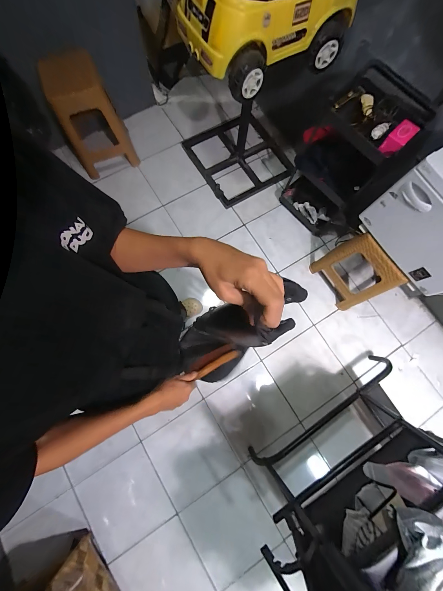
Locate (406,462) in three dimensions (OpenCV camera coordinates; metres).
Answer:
(0.551, 0.496, 0.654)

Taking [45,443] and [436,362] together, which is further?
[436,362]

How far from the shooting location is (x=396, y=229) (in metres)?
0.90

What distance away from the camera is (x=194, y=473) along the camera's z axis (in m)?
1.18

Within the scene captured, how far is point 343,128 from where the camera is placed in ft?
3.17

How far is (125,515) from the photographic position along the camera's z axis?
3.783 feet

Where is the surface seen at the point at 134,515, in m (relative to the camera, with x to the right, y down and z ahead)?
(-0.458, 1.158, 1.154)

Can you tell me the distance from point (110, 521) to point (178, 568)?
41.2 centimetres

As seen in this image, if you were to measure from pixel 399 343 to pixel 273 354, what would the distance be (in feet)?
2.71

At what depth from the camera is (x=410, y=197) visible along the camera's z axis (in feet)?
2.59

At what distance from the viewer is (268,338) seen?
10.24 inches

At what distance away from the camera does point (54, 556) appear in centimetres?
116.0

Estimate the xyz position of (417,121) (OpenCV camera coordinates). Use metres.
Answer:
(0.811, -0.722, 0.909)

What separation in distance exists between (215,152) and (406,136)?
3.682 ft

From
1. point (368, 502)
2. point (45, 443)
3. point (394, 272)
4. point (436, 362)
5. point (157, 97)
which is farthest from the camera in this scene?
point (157, 97)

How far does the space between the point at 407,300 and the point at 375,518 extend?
4.312 feet

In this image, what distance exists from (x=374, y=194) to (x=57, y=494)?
2230 mm

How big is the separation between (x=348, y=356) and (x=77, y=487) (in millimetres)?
1655

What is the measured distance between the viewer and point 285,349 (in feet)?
4.31

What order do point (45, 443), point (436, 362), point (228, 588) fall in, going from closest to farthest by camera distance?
point (45, 443)
point (228, 588)
point (436, 362)

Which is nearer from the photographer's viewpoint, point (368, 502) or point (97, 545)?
point (368, 502)

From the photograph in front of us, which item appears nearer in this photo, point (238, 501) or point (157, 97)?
point (238, 501)

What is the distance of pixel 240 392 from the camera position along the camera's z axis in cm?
127.0
